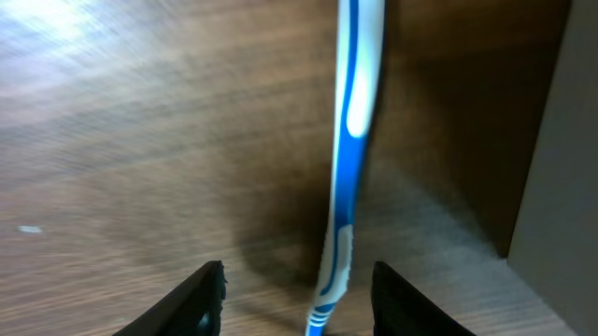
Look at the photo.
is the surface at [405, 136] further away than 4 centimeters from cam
Yes.
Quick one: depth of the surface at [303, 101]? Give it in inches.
The camera sees the surface at [303, 101] at a depth of 3.5 inches.
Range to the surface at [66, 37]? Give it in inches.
From where the picture was taken, the surface at [66, 37] is about 2.9 inches away.
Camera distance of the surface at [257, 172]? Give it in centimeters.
From the viewpoint of this photo, the surface at [257, 172] is 9.7 centimeters away.
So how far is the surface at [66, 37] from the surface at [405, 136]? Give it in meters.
The surface at [66, 37] and the surface at [405, 136] sit about 0.097 meters from each other.
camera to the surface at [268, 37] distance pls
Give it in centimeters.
The z-distance from the camera to the surface at [268, 37] is 7.9 centimeters.
